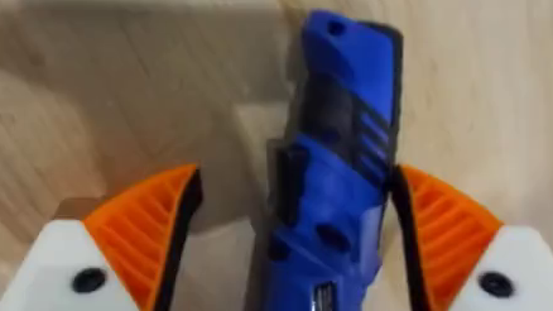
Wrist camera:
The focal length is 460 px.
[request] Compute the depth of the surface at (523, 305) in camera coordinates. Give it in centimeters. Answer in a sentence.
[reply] The distance from the camera to the surface at (523, 305) comes out to 12.2 centimeters.
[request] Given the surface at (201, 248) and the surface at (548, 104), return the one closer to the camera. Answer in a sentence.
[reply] Checking the surface at (201, 248) against the surface at (548, 104), the one with less depth is the surface at (201, 248).
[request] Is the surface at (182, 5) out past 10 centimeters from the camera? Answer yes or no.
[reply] Yes
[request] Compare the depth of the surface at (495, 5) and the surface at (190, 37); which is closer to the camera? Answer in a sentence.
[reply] Comparing the surface at (495, 5) and the surface at (190, 37), the smaller distance from the camera belongs to the surface at (190, 37).
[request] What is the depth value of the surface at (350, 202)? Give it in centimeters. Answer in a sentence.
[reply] Looking through the camera, the surface at (350, 202) is about 18.4 centimeters away.
